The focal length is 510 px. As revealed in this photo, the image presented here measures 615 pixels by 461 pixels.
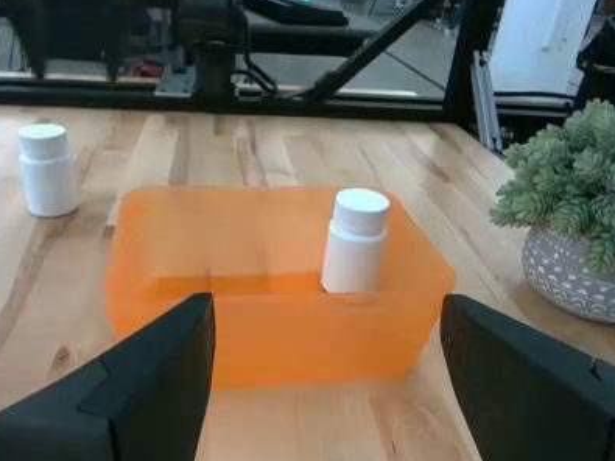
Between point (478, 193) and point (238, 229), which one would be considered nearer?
point (238, 229)

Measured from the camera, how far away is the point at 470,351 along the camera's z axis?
93mm

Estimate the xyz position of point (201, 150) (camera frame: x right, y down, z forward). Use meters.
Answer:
(-0.124, -0.094, 0.584)

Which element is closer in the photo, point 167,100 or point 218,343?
point 218,343

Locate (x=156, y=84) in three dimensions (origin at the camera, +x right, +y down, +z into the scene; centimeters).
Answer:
(-22.4, -21.5, 73.2)

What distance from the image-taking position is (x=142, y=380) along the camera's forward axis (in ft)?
0.218

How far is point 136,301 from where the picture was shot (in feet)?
0.876

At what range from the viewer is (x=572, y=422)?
67mm

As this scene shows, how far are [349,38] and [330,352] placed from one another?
893 mm

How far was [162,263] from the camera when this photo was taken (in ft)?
1.161

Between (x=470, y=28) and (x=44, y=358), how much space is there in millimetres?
672

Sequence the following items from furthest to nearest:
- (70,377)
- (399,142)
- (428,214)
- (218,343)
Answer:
(399,142) → (428,214) → (218,343) → (70,377)

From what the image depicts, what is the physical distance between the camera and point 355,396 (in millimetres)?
287

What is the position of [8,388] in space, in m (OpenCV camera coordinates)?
(-0.166, 0.088, 0.271)

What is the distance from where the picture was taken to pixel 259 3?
0.993m

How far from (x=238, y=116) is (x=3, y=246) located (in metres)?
0.381

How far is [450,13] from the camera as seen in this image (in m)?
0.718

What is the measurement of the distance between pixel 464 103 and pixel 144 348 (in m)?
0.756

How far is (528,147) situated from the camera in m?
0.361

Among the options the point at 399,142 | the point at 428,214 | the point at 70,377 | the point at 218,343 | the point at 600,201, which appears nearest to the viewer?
the point at 70,377

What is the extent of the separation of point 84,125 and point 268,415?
482mm

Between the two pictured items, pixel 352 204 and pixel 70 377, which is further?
pixel 352 204

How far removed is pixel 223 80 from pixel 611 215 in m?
0.533
